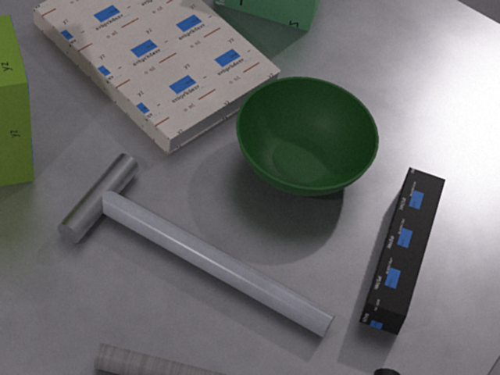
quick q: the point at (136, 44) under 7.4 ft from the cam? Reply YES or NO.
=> YES
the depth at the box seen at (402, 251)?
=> 3.7 ft
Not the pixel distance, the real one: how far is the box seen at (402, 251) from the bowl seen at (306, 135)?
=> 0.6 ft
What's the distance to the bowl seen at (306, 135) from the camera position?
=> 4.1 ft
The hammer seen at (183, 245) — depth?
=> 3.7 ft
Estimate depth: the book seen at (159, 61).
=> 4.1 ft
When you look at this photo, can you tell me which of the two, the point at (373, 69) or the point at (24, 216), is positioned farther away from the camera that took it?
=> the point at (373, 69)
